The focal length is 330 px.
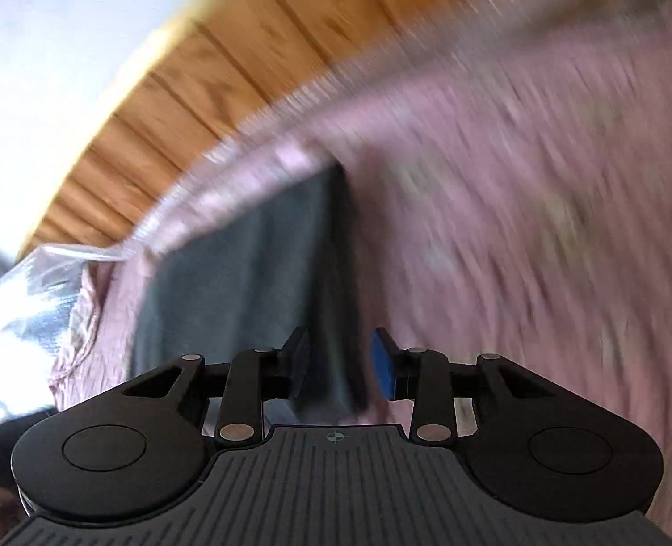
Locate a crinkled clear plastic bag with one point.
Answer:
[23, 300]

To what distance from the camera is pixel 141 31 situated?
0.26m

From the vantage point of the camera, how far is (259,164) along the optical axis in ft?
1.25

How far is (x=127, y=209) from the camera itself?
17.78 inches

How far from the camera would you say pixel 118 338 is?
0.42 m

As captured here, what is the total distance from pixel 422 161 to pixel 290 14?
21.9 centimetres

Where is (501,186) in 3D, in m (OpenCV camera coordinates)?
(0.105, -0.055, 0.187)

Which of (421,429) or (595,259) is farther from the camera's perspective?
(595,259)

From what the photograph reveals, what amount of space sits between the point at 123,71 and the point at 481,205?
421mm

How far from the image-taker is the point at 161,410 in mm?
62

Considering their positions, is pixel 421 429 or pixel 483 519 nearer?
pixel 483 519

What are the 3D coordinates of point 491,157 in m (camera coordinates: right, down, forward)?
(0.107, -0.080, 0.202)

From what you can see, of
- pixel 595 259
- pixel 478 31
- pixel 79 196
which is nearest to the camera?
pixel 595 259

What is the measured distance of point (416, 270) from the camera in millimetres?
194

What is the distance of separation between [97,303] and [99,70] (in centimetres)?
44.5

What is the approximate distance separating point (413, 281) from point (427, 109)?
16.9cm

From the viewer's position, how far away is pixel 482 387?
7.9 cm

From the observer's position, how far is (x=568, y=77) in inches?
7.52
